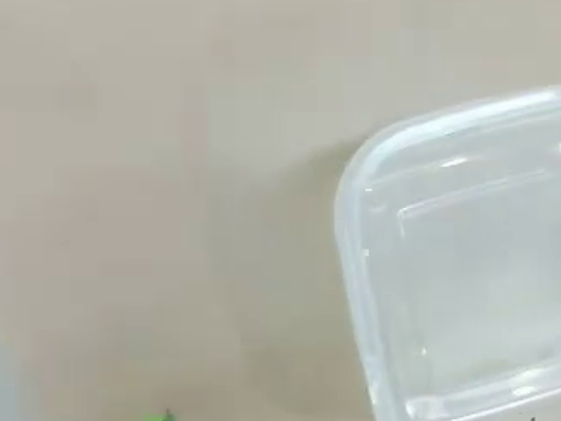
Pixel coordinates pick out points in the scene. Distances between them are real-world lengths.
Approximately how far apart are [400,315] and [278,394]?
0.08m

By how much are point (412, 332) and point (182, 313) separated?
0.13 meters

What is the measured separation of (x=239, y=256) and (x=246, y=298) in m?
0.02

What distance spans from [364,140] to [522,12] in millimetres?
125

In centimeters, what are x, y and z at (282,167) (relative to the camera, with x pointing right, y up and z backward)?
(0.1, 2.3, -33.7)

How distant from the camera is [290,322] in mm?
343

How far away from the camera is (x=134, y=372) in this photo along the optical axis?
339 millimetres

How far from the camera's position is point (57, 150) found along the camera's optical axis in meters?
0.33

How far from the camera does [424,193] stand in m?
0.34

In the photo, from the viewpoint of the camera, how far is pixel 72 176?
0.33 m

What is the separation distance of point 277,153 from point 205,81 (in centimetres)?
5.5

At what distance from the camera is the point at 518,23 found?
340mm

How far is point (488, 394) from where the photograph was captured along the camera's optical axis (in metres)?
0.36

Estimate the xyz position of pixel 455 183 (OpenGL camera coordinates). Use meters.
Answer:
(0.099, 0.017, -0.344)

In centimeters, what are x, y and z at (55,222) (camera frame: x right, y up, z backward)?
(-12.4, -0.5, -33.0)

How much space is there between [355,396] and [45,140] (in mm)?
229

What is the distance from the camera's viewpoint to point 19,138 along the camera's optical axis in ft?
1.07

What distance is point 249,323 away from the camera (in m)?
0.34
